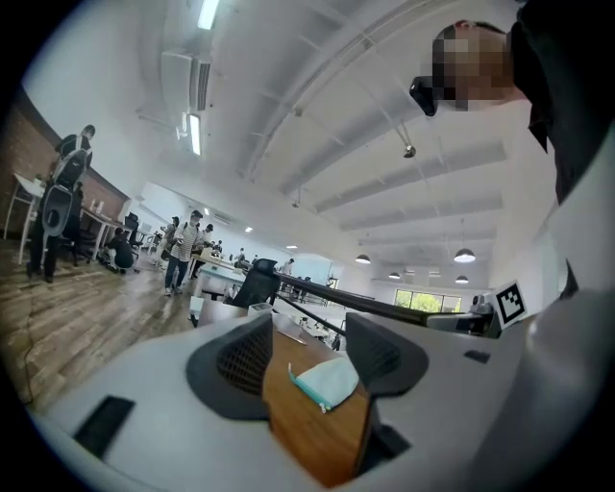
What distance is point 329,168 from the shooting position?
306.7 cm

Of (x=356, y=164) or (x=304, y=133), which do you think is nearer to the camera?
(x=304, y=133)

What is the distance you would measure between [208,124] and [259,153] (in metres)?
1.35

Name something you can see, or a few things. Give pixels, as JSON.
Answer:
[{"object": "pouch", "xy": [327, 382]}]

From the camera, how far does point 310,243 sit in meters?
5.19

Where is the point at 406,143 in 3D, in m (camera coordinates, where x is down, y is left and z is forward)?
(-1.345, -1.334, 1.488)

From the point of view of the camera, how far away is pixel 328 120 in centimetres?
203.7

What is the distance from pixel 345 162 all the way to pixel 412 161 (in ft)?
4.71

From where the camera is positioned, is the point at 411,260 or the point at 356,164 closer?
the point at 356,164

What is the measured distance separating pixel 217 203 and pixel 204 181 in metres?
0.76

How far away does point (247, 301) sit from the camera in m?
1.34

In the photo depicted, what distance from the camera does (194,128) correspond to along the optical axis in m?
1.71

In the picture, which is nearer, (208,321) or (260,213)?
(208,321)

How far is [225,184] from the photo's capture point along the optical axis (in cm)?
371.2

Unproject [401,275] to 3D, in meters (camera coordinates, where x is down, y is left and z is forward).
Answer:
(1.382, -4.001, 5.494)

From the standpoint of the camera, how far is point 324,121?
2065 millimetres

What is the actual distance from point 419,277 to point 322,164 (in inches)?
217.92

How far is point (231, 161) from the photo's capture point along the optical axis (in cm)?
336.6
